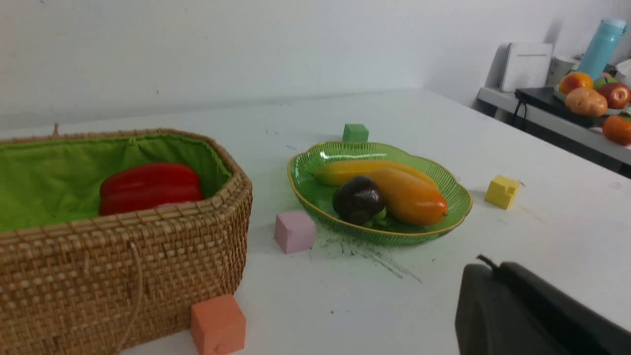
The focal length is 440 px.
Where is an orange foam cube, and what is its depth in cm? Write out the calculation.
Position in the image: (218, 318)
Opposite edges: (192, 335), (244, 318)
Apparent size = √((244 − 192)² + (335 − 318)²) = 55 px
Real size ≈ 4.7 cm
Depth = focal length × real size / apparent size = 440 × 4.7 / 55 = 37.6 cm
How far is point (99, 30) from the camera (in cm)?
68.4
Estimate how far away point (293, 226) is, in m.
0.488
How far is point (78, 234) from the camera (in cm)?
30.6
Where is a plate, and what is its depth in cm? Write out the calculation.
Position in the image: (314, 194)
Opposite edges: (289, 162), (461, 222)
Apparent size = √((461 − 289)² + (222 − 162)²) = 182 px
Real size ≈ 24.1 cm
Depth = focal length × real size / apparent size = 440 × 24.1 / 182 = 58.3 cm
